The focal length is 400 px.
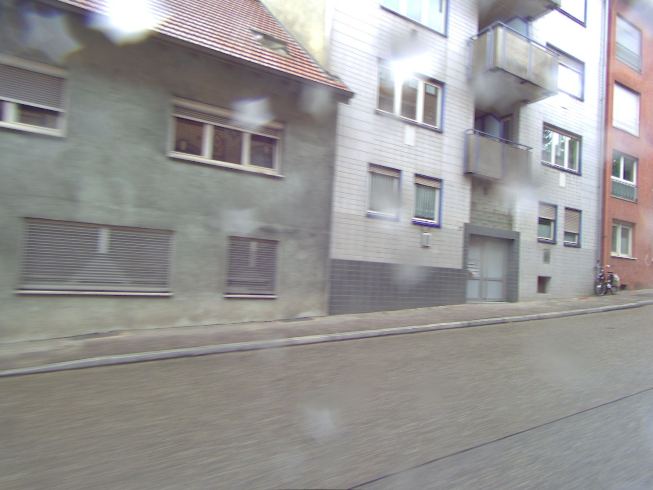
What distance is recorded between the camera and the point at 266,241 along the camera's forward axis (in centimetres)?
901

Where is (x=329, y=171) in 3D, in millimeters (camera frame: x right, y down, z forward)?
(63, -1716, 9803)

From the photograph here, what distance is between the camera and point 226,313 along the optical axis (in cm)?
847

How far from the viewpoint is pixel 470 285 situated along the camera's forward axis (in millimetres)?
12855

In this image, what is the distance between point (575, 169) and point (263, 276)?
1311 cm

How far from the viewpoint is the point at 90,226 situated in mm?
7269

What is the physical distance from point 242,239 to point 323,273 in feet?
6.97

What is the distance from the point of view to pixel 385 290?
10691 millimetres

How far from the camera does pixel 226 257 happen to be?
857 cm

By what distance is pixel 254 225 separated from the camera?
29.0ft

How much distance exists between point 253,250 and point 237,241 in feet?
1.39

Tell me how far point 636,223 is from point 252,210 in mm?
17711

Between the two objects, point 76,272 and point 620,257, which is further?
point 620,257

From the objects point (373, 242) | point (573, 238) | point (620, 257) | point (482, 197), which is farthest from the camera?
point (620, 257)

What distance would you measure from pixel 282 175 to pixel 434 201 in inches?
193

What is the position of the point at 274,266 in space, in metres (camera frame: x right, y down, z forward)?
(-1.19, 0.46, 9.05)

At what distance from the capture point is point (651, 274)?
60.3 ft

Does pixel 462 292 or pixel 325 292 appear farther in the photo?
pixel 462 292

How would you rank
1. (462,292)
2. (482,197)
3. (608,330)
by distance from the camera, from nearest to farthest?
1. (608,330)
2. (462,292)
3. (482,197)

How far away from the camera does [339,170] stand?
32.9ft

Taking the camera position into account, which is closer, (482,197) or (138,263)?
(138,263)

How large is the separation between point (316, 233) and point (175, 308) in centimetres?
353

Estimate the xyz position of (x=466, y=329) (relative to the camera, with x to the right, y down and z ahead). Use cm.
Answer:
(298, 172, 861)
